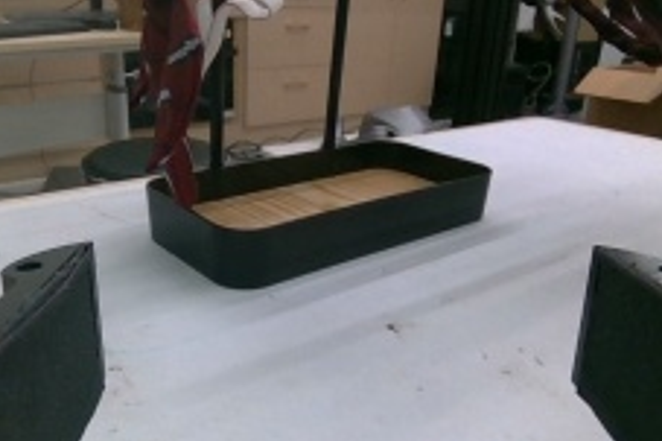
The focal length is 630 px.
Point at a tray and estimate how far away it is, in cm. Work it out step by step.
Position in the image: (293, 191)
Edge pixels: (155, 242), (489, 183)
Apparent size = sqrt((489 - 155)^2 + (242 - 183)^2) = 339 px
True size: about 19.8 cm
Distance from the camera = focal length * true size / apparent size = 630 * 19.8 / 339 = 36.8 cm
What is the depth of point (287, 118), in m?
3.345
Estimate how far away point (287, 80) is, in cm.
325.7
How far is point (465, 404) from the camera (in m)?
0.218
